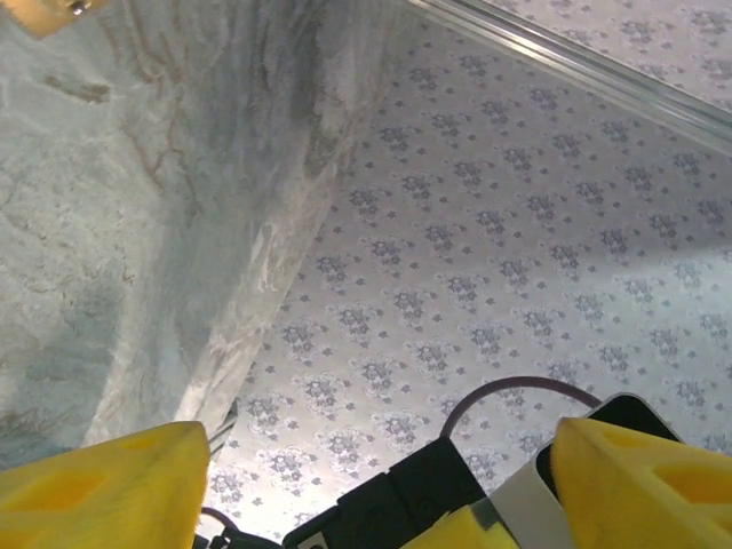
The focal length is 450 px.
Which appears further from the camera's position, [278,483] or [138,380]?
[278,483]

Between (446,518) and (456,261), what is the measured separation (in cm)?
61.5

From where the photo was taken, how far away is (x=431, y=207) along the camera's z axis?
70.5 centimetres

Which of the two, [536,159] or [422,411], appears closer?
[422,411]

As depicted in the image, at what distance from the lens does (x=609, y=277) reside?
703mm

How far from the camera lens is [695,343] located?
2.277 ft

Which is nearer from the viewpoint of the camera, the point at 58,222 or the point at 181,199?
the point at 58,222

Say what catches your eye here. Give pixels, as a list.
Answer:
- small tan block (46, 12)

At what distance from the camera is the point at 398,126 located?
0.72 m

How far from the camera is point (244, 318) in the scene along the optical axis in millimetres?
425

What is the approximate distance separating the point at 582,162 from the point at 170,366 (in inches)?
27.10

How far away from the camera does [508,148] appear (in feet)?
2.38

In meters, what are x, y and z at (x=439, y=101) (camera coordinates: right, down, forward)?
(0.111, -0.284, 0.730)

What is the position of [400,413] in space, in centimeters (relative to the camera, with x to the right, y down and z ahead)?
(4.3, 20.3, 65.8)

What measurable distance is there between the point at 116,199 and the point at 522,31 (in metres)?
0.76

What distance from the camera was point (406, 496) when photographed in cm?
14.6

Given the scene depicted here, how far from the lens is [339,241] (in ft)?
2.26

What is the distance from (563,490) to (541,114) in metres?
0.76
